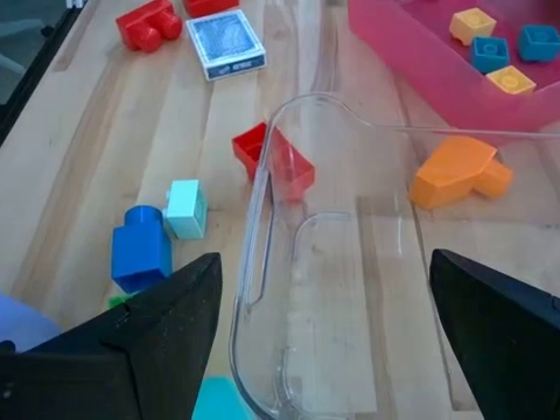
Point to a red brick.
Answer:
(277, 158)

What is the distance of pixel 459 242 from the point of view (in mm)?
276

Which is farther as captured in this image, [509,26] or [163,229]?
[509,26]

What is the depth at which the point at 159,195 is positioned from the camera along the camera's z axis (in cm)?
31.6

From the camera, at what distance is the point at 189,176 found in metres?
0.326

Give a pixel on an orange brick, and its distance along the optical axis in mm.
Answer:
(459, 169), 277 mm

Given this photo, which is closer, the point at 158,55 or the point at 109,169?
the point at 109,169

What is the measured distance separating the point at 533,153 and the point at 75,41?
50.1cm

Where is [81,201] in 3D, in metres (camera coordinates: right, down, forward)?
(-0.162, -0.007, 0.317)

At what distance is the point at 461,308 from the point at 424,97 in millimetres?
319

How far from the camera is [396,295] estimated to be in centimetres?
25.6

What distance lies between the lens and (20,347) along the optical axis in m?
0.203

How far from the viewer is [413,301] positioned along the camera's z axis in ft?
0.830

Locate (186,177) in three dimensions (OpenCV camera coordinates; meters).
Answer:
(-0.079, -0.027, 0.325)

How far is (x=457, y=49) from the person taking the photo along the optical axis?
1.317ft

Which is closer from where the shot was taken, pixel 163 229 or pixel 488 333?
pixel 488 333

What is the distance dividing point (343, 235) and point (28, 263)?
0.234 meters

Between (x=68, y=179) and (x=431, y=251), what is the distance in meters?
0.302

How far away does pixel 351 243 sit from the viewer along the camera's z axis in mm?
281
